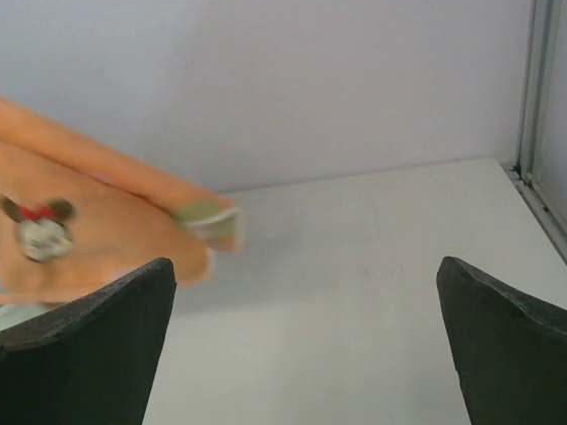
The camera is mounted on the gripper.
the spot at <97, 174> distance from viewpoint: 331 millimetres
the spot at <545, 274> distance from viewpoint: 500 millimetres
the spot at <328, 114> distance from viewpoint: 739 millimetres
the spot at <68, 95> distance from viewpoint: 765 millimetres
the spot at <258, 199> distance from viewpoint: 788 millimetres
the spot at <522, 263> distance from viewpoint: 524 millimetres
